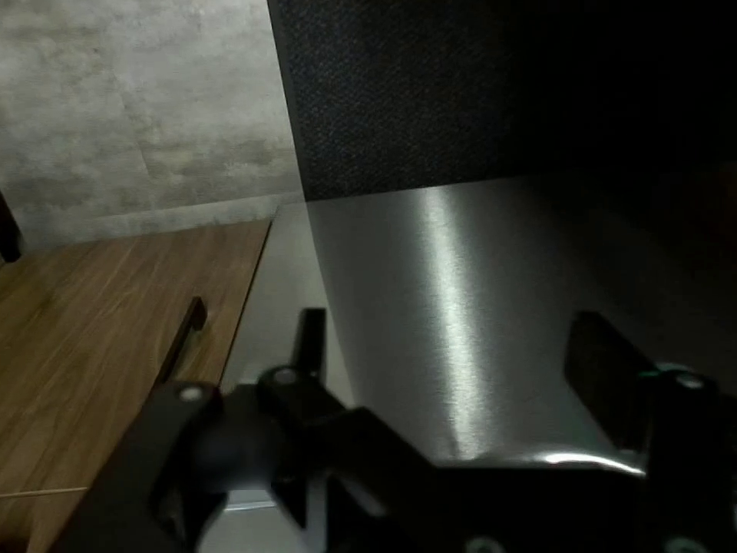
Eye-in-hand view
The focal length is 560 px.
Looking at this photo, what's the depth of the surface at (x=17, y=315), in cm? 79.5cm.
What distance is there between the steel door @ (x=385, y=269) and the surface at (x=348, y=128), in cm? 32.9cm.
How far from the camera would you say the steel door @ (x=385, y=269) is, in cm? 74.2cm.
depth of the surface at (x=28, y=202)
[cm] 98.8cm.
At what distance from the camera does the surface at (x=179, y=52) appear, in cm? 87.7cm.
